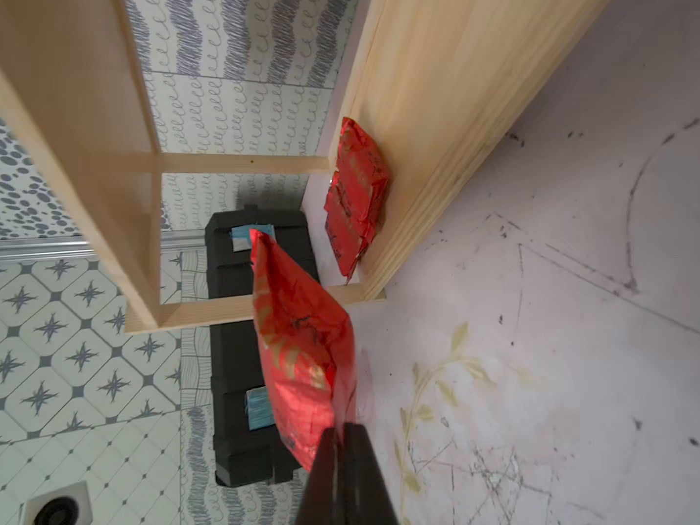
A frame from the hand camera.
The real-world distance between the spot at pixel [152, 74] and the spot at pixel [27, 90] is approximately 38 cm.
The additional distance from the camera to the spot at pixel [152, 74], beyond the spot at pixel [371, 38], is 13 cm.
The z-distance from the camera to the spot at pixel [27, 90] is 10 cm.
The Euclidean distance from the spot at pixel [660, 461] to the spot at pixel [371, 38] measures 30 cm.
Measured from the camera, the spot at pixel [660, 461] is 13 cm away.
